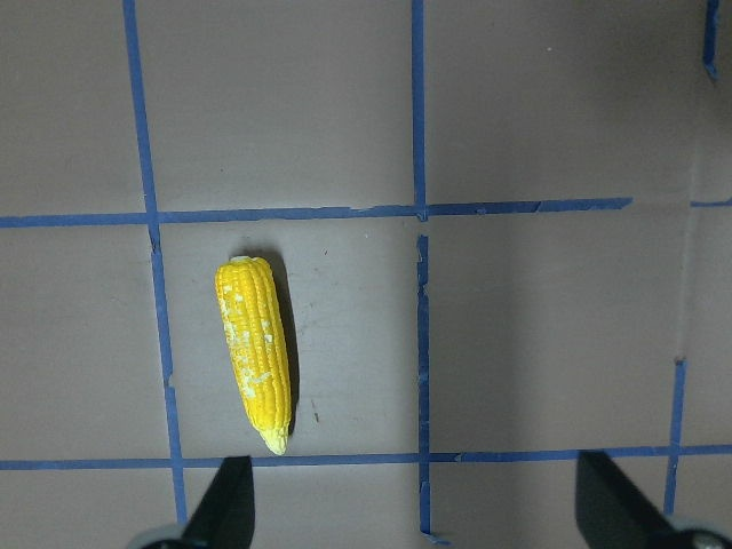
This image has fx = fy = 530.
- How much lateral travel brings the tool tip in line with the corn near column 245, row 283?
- 11.6 centimetres left, more or less.
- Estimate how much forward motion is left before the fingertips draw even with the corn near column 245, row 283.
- About 27.7 centimetres.
